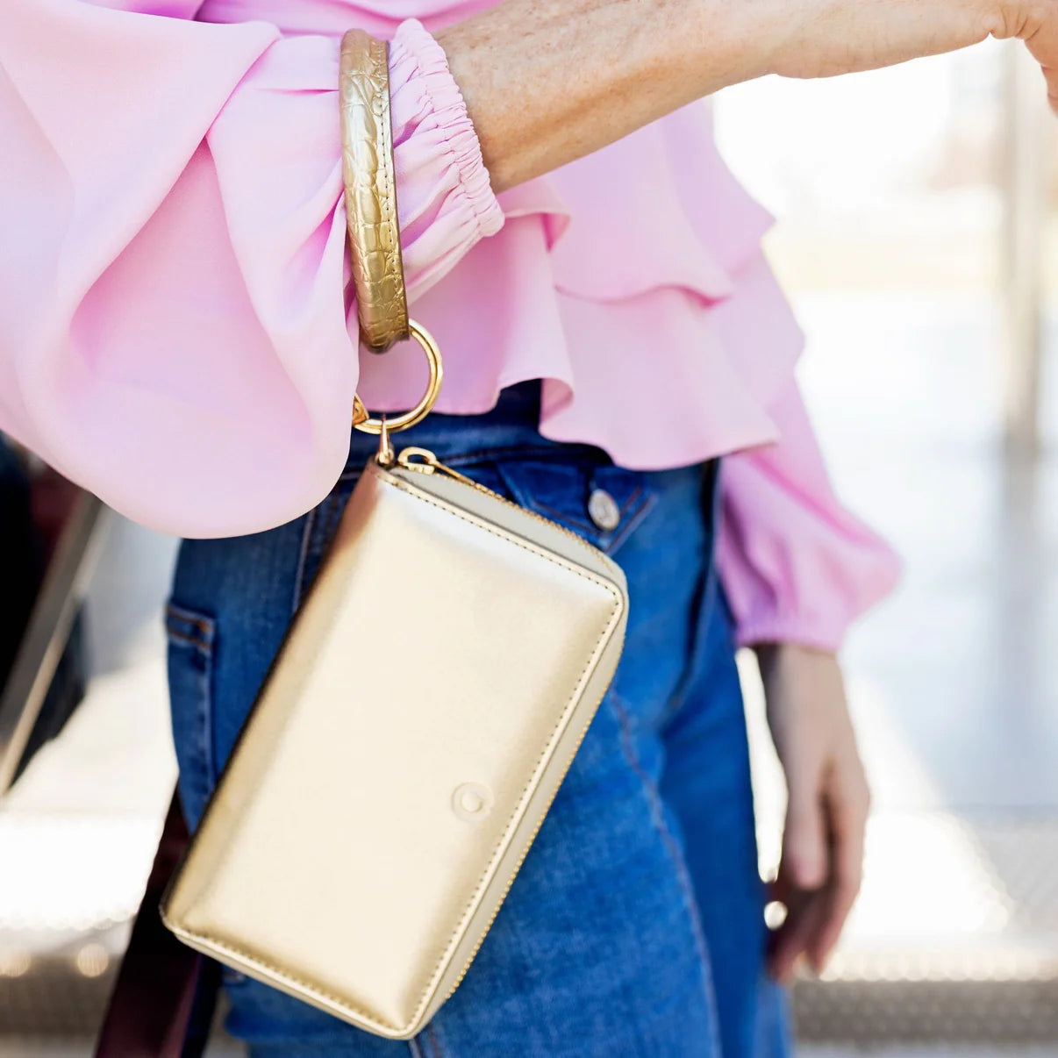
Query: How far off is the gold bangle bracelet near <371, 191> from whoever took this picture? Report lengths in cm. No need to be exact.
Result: ~59 centimeters
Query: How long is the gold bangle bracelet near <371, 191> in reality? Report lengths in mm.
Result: ~100 millimeters
